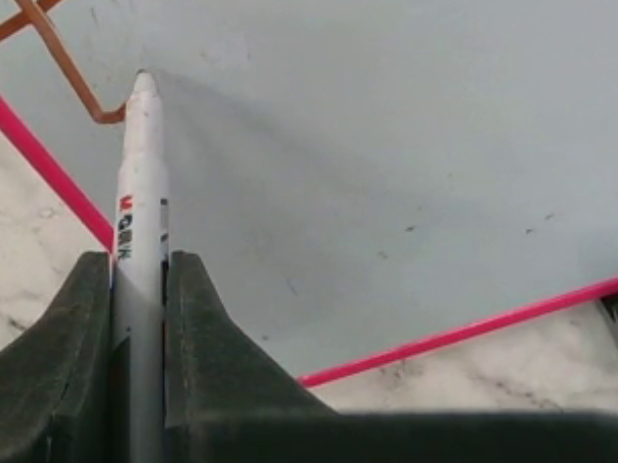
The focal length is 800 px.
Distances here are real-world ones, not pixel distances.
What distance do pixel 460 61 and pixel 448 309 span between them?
9.1 centimetres

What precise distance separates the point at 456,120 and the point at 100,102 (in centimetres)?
8.6

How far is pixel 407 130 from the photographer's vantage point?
201mm

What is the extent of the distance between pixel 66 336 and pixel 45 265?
0.24 m

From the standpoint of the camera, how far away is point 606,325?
0.28m

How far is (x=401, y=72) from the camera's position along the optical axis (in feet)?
0.62

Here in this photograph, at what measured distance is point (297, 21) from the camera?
172 mm

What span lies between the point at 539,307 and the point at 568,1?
10.8 cm

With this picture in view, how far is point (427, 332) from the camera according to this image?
0.26 meters

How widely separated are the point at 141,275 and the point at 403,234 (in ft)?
0.37

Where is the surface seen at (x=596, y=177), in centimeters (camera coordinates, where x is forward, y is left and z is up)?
(22.3, -7.4, 1.5)

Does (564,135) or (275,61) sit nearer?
(275,61)

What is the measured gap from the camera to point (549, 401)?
0.925ft

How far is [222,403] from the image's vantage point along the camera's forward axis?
82mm

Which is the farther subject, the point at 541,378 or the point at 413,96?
the point at 541,378

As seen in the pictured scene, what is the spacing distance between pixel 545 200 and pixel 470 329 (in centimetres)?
5.6

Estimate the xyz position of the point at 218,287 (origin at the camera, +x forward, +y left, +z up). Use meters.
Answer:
(0.227, 0.026, -0.016)

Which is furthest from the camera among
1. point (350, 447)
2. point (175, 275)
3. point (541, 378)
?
point (541, 378)

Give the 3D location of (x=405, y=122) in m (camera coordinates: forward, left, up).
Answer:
(0.199, -0.023, 0.027)

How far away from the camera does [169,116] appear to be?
0.18 metres

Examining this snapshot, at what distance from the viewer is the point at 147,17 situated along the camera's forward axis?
164 millimetres

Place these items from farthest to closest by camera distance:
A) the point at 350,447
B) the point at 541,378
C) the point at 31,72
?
1. the point at 541,378
2. the point at 31,72
3. the point at 350,447

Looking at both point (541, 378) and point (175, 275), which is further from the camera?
point (541, 378)
